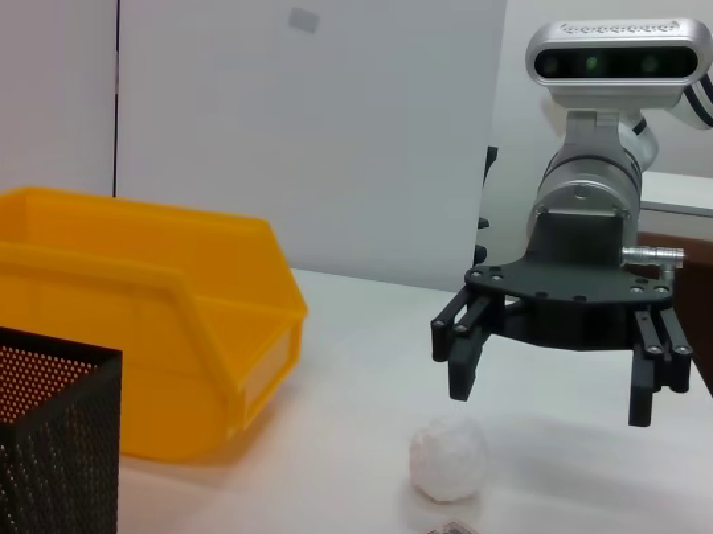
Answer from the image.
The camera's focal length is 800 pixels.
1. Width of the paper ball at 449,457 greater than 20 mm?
Yes.
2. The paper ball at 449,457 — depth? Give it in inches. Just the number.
18.5
